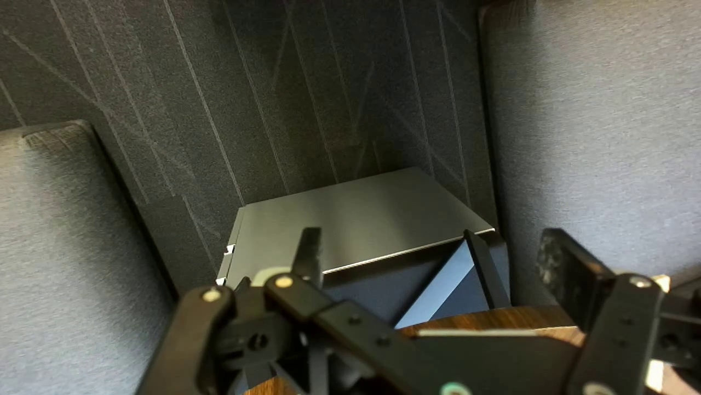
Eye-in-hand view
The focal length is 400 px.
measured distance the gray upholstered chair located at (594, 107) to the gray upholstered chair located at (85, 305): 47.2 in
